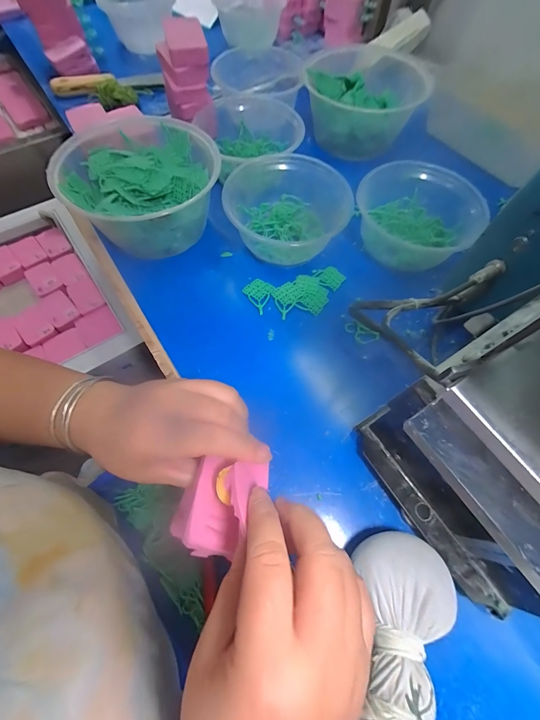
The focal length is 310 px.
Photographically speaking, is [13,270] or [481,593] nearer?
[481,593]

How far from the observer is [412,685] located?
172mm

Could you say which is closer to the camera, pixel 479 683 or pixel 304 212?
pixel 479 683

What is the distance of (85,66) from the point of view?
1.707ft

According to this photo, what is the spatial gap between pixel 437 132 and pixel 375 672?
647mm

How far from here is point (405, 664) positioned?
178 mm

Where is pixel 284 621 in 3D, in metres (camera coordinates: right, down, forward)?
(0.006, 0.101, 0.118)

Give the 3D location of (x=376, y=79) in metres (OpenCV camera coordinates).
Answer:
(0.173, -0.458, 0.498)

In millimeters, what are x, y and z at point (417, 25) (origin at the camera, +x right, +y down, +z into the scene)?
(245, -555, 507)

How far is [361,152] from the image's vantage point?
44.6 centimetres

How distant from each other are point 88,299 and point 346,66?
1.816 feet

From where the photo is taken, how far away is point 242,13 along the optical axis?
598 millimetres

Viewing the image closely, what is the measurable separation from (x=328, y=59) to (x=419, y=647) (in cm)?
66.0

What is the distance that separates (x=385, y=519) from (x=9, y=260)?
2.365ft

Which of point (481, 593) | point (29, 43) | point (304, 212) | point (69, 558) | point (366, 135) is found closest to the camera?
point (69, 558)

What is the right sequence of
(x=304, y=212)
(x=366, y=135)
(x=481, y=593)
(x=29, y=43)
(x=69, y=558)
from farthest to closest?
(x=29, y=43)
(x=366, y=135)
(x=304, y=212)
(x=481, y=593)
(x=69, y=558)

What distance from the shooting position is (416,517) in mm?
235

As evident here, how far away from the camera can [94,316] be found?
1.723 feet

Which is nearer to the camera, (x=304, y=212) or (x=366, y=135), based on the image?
(x=304, y=212)

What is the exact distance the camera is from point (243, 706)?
10.7cm

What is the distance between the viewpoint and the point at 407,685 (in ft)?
0.566

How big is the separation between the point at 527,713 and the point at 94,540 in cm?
30.7

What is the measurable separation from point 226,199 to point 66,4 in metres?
0.483
